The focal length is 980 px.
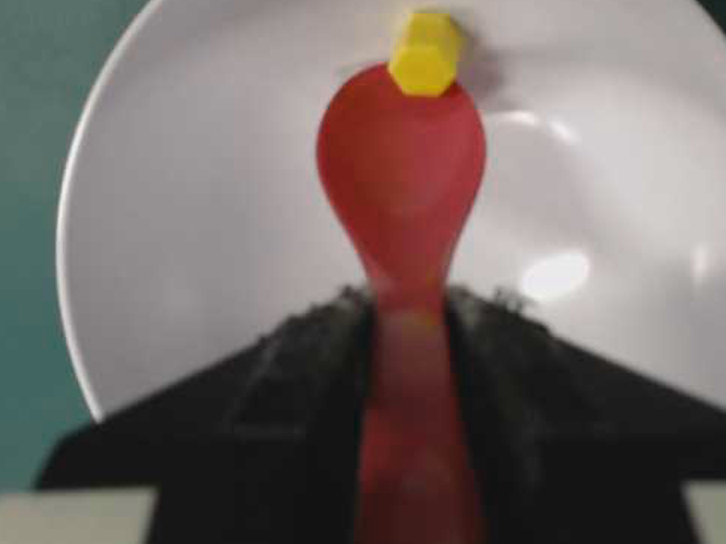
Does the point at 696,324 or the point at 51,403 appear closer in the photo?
the point at 696,324

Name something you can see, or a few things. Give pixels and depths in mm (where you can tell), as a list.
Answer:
- tiny yellow hexagonal block [428, 51]
- pinkish-red spoon [404, 177]
- white bowl [206, 209]: 245 mm

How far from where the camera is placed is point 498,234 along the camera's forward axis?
0.244 meters

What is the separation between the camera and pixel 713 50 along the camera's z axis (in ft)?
0.614

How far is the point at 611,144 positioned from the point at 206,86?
9.7cm

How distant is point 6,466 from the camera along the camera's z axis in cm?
30.2

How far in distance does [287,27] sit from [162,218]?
0.054 m

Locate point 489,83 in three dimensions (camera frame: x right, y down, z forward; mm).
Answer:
(31, -46, 235)

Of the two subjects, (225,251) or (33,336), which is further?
(33,336)

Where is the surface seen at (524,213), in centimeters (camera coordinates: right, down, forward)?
(4.0, -1.5, 24.3)

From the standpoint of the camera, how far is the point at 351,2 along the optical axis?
0.221 meters

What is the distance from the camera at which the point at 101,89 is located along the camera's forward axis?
0.209 m

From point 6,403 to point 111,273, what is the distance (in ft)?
0.311

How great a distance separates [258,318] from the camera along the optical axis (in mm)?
249

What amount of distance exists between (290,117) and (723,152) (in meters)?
0.106

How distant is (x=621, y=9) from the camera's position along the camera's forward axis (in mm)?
201

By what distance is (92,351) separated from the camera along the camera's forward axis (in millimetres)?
224

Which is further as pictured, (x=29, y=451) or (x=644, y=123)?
(x=29, y=451)
